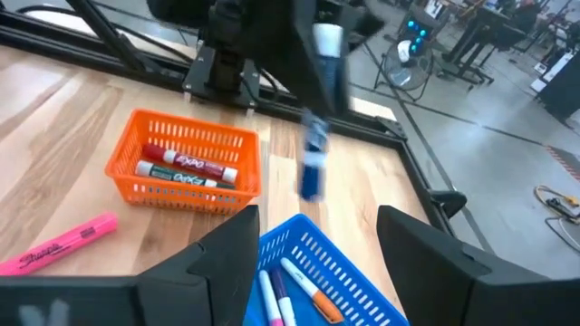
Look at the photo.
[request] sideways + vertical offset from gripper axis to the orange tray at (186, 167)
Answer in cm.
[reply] Go 14.2 cm left and 7.7 cm down.
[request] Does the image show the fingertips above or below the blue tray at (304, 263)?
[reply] The fingertips appear above the blue tray at (304, 263) in the image.
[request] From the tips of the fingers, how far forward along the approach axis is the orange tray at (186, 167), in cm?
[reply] Around 24.6 cm forward.
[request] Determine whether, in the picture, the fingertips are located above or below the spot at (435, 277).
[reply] The fingertips appear above the spot at (435, 277) in the picture.
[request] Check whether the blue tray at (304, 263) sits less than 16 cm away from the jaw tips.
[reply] No
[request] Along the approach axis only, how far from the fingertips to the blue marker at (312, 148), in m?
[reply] Around 0.081 m to go.
